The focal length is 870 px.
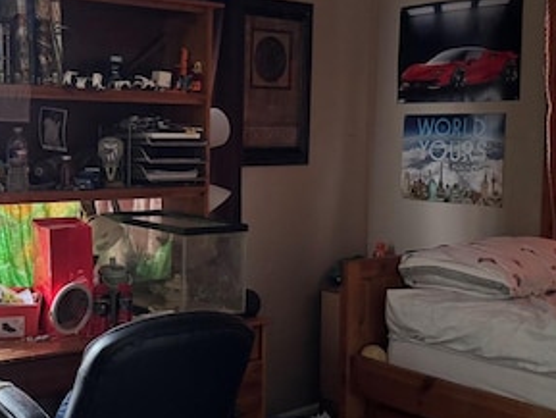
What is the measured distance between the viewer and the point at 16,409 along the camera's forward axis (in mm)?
2013

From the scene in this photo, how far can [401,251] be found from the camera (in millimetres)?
4319

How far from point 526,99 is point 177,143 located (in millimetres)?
1666

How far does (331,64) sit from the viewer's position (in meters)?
4.17

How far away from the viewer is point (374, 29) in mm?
4340

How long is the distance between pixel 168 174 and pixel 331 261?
153cm

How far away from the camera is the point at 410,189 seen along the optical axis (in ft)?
13.9

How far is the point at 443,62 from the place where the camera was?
4092 mm

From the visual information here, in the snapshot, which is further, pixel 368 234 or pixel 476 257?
pixel 368 234

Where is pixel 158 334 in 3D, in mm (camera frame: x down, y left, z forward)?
(277, 264, 1910)

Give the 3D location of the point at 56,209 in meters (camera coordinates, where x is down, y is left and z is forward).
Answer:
(0.00, 0.77, 2.97)

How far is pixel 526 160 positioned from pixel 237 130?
4.08ft

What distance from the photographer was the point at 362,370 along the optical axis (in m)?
3.07

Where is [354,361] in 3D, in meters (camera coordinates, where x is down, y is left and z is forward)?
(0.52, -0.26, 3.08)

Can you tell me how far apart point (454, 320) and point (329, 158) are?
148 cm

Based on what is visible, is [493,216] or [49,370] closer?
[49,370]

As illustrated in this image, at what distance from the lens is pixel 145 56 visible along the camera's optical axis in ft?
10.3

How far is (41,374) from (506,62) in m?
2.48

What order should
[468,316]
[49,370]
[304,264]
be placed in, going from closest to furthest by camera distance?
1. [49,370]
2. [468,316]
3. [304,264]

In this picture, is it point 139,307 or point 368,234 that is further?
point 368,234

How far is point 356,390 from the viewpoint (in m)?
3.10

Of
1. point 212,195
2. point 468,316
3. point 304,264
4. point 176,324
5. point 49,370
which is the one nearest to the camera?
point 176,324

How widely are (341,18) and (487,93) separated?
0.77 meters
